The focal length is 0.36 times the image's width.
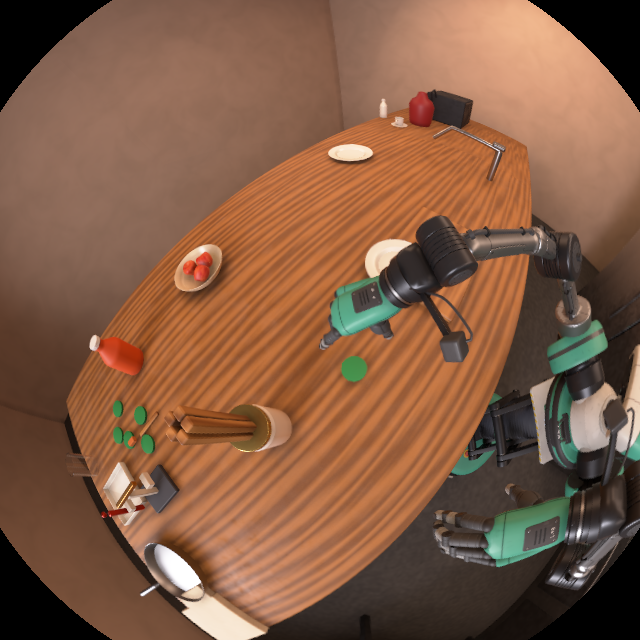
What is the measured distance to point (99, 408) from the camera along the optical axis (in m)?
0.615

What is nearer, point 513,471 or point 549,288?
point 513,471

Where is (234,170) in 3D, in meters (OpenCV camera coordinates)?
(-1.008, -1.762, 2.185)

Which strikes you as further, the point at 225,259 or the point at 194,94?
the point at 194,94

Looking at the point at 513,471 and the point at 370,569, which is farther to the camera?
the point at 513,471

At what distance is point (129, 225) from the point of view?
5.146 feet

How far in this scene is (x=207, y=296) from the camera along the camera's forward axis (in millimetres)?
762

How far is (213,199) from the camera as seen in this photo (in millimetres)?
2224

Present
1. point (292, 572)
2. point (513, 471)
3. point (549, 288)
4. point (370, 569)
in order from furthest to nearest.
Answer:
point (549, 288) > point (513, 471) > point (370, 569) > point (292, 572)

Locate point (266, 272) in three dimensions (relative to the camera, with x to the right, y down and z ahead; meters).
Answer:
(-0.185, -0.164, 0.770)

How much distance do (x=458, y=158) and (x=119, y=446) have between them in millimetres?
2317

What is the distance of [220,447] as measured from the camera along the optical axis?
53.7cm

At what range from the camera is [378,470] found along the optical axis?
474mm

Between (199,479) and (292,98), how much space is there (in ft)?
11.938

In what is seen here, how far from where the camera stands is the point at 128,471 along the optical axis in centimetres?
49.5

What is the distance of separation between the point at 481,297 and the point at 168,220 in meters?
2.690

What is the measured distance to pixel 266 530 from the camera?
1.385ft

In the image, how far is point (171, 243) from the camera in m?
2.107

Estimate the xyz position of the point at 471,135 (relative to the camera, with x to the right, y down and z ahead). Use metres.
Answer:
(0.842, -1.025, 0.783)

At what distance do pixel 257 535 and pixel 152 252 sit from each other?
8.577 ft

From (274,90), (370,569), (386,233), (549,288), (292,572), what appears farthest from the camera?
(274,90)

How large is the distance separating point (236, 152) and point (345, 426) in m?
2.852

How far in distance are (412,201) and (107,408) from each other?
158.1 cm
